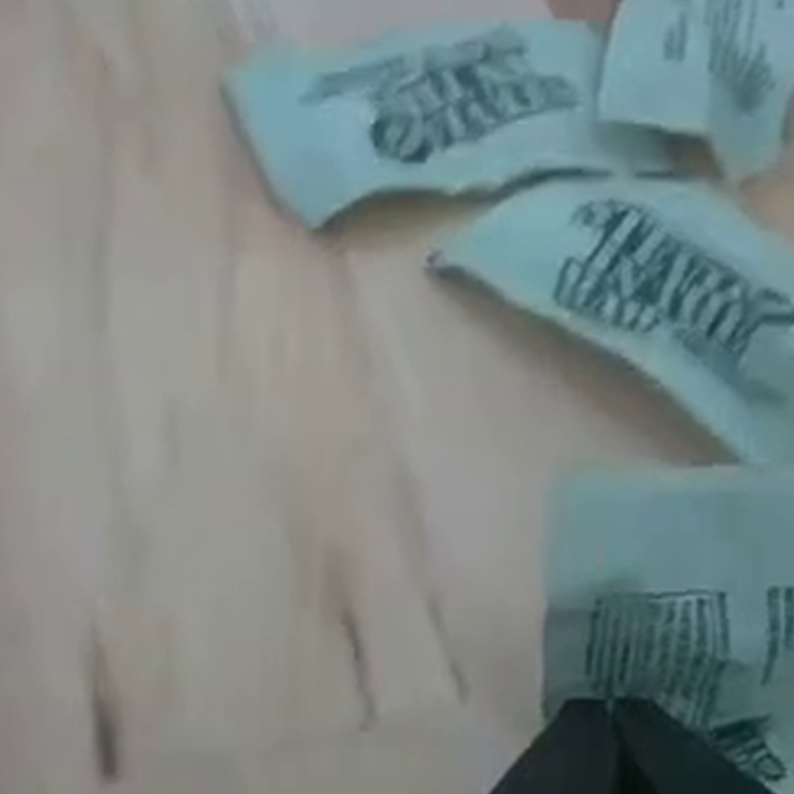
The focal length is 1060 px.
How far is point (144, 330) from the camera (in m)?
0.130
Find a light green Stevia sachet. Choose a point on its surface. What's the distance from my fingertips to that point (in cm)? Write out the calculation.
Where the fingertips would meet: pixel (612, 738), depth ~ 10.9 cm
Light green Stevia sachet: pixel (444, 112), depth ~ 15.2 cm
Forward = object depth - fingertip depth = 15.2 - 10.9 = 4.3 cm
Right of the fingertips ~ -2.0 cm
Down from the fingertips ~ -8.3 cm
Straight-line distance = sqrt(forward**2 + right**2 + down**2) = sqrt(4.3**2 + (-2.0)**2 + (-8.3)**2) = 9.6 cm
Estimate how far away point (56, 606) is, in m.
0.112
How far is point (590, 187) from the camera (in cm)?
14.7
